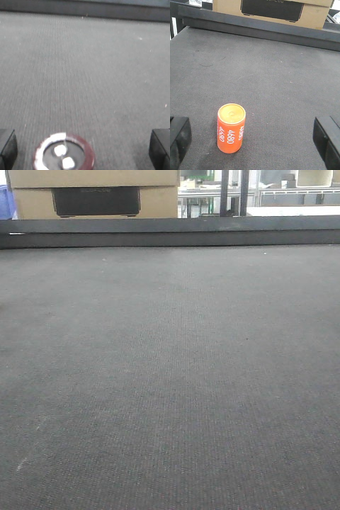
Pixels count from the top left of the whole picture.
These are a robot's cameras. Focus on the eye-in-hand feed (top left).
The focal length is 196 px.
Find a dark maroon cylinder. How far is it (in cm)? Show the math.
Pixel: (63, 160)
Endpoints: (32, 161), (94, 161)
Apparent span = 94 − 32 = 62 px
Physical span ≈ 2.9 cm
Depth = focal length × physical span / apparent span = 196 × 2.9 / 62 = 9.2 cm
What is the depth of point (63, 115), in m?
0.184
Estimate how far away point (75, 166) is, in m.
0.090
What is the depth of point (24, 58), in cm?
27.6
